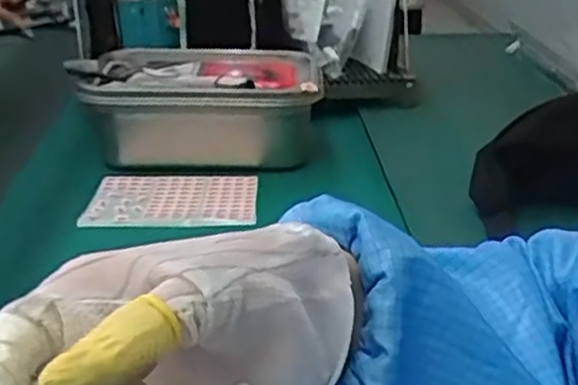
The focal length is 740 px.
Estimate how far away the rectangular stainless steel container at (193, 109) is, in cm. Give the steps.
Edge pixels: (77, 93), (323, 96)
Physical span ≈ 27.0 cm
Apparent span = √((323 - 77)² + (96 - 93)²) = 246 px
Depth = focal length · physical span / apparent span = 740 · 27.0 / 246 = 81.2 cm
